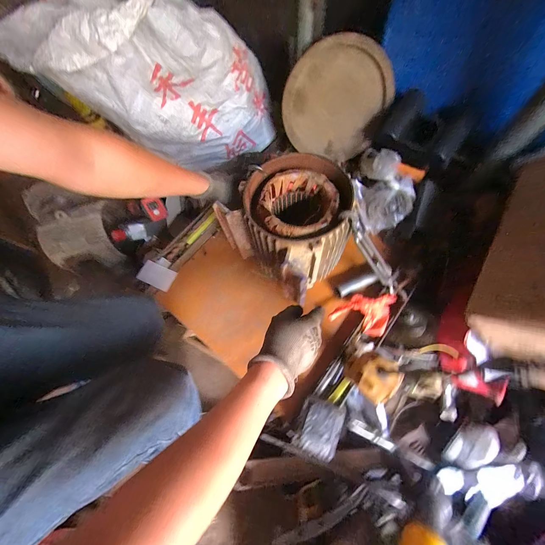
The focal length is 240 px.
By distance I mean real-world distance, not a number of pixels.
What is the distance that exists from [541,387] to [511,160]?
20.15 inches

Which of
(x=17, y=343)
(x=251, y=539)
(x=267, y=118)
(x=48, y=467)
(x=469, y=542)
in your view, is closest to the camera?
(x=48, y=467)

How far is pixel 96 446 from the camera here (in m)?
0.280

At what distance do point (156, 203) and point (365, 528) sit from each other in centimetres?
109.3

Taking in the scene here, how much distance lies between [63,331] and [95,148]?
10.36 inches

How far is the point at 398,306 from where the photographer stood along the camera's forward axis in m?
0.600

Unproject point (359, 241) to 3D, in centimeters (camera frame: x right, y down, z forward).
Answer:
(17.9, -6.4, 50.1)

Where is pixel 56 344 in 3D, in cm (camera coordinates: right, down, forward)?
(-30.5, 10.2, 34.4)

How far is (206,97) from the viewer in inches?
25.12

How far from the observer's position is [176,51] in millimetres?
501

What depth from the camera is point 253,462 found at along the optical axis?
0.578 m

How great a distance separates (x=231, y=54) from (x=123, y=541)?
2.781 feet

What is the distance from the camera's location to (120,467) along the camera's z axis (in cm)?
31.1

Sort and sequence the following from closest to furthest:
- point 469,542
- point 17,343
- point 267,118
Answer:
point 17,343, point 469,542, point 267,118

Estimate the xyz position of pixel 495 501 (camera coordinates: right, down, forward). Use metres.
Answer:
(0.476, 0.491, 0.521)

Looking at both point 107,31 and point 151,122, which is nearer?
point 107,31

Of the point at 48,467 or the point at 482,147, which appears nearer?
the point at 48,467

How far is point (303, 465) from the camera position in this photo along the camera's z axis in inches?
23.03

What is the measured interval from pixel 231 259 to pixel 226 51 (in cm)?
50.9

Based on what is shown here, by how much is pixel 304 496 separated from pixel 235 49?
3.744 ft

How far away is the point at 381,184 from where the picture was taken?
68.9cm

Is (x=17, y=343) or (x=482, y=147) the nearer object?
(x=17, y=343)

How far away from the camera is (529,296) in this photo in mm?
456
